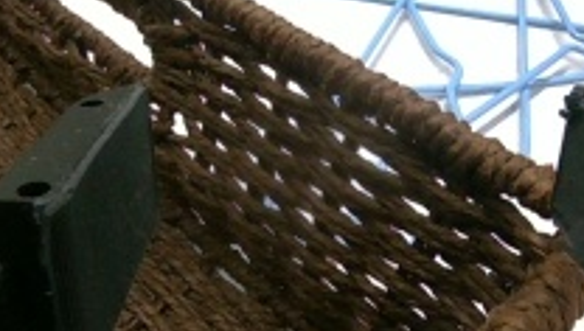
The range from the camera to point (335, 88) is 14.7 centimeters.
Of point (459, 273) and point (313, 309), the one sitting further away is point (313, 309).
The photo places point (65, 256) at a depth of 7.7 centimeters.
Comparing point (487, 71) with point (467, 231), the object at greater depth is point (487, 71).
